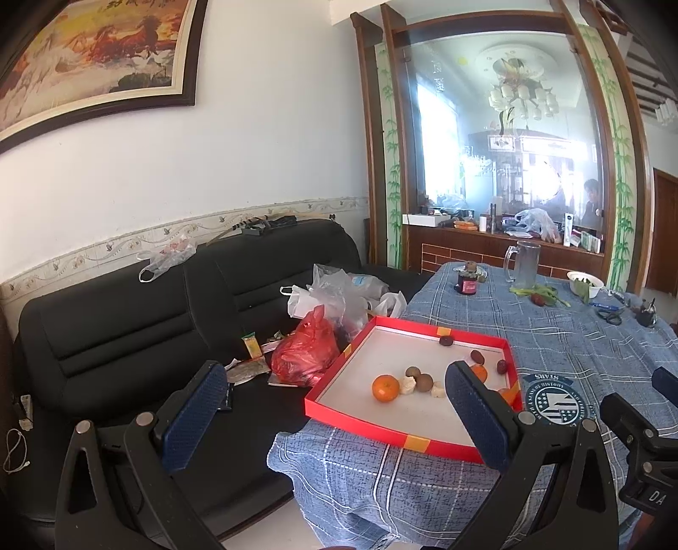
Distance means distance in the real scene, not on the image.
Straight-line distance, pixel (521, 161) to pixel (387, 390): 145.0 cm.
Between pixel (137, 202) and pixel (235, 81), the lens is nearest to pixel (137, 202).
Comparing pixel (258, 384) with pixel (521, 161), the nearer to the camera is pixel (258, 384).
